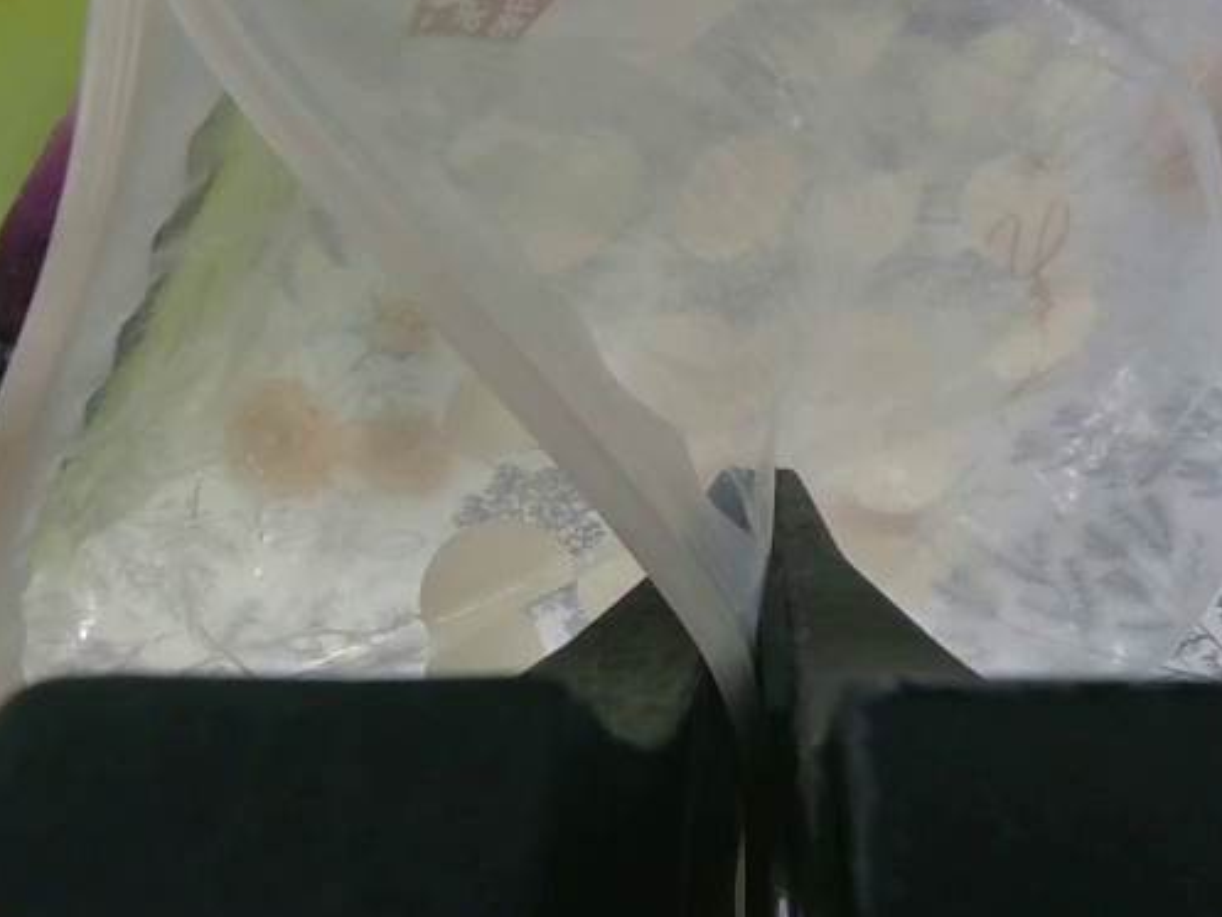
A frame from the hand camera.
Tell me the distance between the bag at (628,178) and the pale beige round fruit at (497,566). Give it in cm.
about 12.8 centimeters

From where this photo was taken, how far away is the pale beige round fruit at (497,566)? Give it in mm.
about 331 millimeters

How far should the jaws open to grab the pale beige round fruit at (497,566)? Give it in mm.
about 30 millimeters

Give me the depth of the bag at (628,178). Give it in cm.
about 29.8 centimeters

